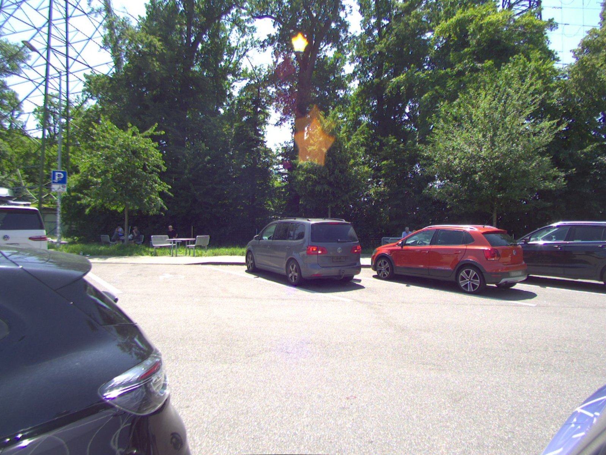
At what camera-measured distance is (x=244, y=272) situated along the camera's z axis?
11178 millimetres

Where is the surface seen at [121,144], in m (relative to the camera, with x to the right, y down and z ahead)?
(-8.59, -3.77, 17.37)

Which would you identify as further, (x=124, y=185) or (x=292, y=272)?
(x=124, y=185)

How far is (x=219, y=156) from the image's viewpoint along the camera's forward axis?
28.0 metres

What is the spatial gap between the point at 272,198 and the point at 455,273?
19594 mm

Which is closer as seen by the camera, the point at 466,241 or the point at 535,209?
the point at 466,241

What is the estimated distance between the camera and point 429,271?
9314 millimetres

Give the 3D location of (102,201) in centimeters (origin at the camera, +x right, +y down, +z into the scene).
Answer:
(-998, -124, 1828)

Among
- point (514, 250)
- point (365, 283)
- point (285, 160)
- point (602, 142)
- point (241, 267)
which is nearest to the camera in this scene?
point (514, 250)

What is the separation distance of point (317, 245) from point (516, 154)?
12.1 metres

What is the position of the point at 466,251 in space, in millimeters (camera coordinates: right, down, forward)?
(3646, 524, 8590)

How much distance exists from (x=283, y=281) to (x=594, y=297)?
669 cm

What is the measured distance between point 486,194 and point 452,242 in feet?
33.0

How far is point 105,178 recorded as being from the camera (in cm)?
1664

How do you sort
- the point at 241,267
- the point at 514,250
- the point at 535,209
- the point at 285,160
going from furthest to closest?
the point at 285,160 > the point at 535,209 > the point at 241,267 > the point at 514,250

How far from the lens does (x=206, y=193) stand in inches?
1098

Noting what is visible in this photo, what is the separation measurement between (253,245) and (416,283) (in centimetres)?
467

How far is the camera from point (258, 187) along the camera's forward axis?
2755 centimetres

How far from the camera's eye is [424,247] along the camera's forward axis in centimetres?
948

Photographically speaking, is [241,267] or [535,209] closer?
[241,267]

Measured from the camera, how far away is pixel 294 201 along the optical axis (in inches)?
1166

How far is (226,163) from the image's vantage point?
27910mm

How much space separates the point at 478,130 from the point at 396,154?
290 inches
